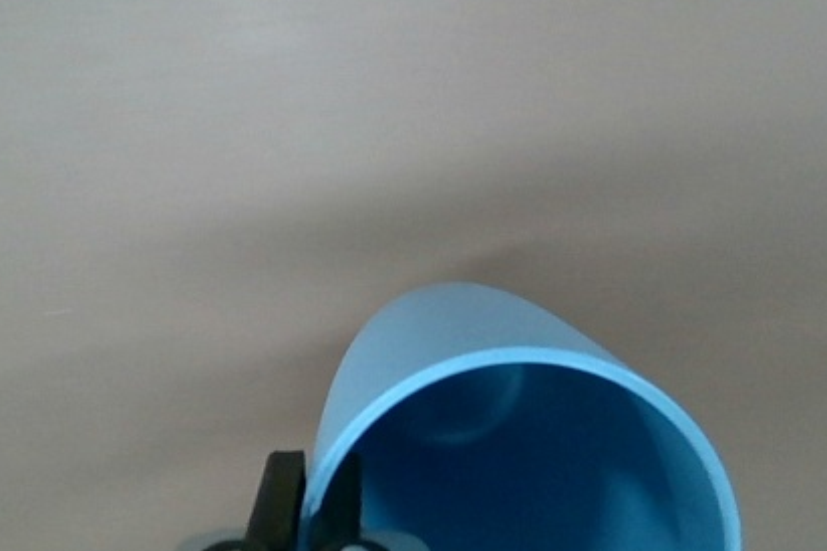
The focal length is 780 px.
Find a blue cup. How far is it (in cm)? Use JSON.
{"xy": [504, 437], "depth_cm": 25.2}
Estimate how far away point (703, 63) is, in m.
0.347
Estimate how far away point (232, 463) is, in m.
0.374
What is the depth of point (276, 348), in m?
0.366
